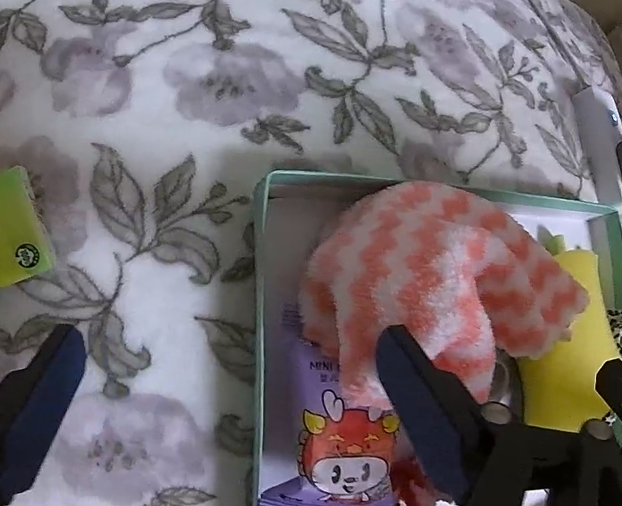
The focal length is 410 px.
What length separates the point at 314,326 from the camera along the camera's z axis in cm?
16.1

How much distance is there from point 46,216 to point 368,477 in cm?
18.5

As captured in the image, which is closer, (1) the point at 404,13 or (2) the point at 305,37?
(2) the point at 305,37

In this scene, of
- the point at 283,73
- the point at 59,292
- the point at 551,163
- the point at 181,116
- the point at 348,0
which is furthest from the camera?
the point at 551,163

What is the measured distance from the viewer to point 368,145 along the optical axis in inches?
8.95

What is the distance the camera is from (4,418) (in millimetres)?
57

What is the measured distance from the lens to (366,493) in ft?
0.48

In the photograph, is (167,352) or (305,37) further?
(305,37)

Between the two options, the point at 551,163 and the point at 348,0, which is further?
the point at 551,163

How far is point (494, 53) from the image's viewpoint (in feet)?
0.94

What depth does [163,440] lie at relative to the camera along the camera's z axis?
0.542ft

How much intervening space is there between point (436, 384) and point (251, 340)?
0.11 m

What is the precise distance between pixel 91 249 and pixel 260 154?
0.317 feet

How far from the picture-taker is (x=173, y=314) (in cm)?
17.7

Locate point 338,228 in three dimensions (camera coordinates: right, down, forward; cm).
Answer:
(1.2, -1.0, 17.3)

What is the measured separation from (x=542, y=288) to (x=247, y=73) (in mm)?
190

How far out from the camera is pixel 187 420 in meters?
0.17

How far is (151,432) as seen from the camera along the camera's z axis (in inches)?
6.47

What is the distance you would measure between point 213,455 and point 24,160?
172mm

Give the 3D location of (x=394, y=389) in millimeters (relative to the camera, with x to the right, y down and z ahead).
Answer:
(23, 36, 104)

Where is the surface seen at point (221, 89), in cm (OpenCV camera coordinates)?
(-4.6, -8.8, 20.4)

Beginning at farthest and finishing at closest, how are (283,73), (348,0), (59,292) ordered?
(348,0) → (283,73) → (59,292)

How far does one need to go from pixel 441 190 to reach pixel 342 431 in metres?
0.11
